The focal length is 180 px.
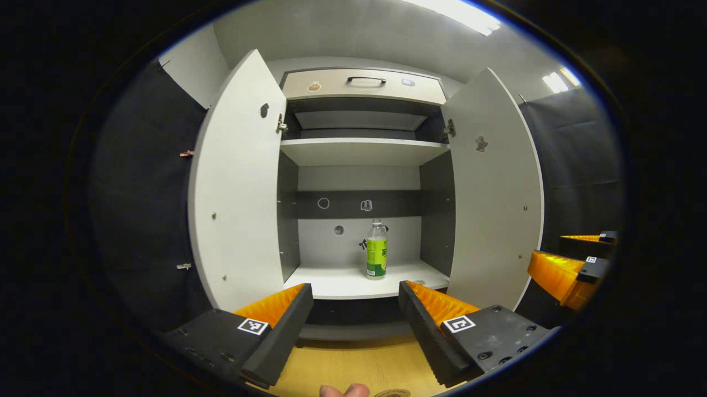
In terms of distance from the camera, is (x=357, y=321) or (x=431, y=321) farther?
(x=357, y=321)

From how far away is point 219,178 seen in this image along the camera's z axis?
0.633ft

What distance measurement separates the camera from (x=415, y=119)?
22.05 inches

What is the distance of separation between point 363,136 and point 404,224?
43.7 centimetres

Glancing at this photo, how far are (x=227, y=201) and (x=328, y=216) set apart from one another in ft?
1.527

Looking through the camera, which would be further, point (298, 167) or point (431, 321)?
point (298, 167)

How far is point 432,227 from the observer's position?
0.581 meters

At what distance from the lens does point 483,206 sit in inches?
12.26

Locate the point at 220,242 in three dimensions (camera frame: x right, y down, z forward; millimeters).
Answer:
(-181, 67, 186)

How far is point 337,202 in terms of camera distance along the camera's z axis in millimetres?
671

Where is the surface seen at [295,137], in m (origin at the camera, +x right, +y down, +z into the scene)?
(-0.208, -0.253, 0.585)

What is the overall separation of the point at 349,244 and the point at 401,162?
406 mm

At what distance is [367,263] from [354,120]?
1.825 feet

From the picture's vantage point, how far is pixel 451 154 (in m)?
0.448

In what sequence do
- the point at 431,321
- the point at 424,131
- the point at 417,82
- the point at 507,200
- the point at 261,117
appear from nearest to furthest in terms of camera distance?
the point at 431,321
the point at 507,200
the point at 261,117
the point at 417,82
the point at 424,131

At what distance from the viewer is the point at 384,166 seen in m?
0.692

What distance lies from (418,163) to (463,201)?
0.982 ft

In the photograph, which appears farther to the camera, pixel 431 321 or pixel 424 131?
pixel 424 131

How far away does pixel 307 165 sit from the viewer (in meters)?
0.671

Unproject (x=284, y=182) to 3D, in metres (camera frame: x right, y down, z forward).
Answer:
(-0.208, -0.057, 0.505)

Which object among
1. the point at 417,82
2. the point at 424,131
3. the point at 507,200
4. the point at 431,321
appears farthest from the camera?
the point at 424,131

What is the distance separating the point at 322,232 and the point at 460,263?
1.616 feet

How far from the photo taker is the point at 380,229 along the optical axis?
51.4 cm
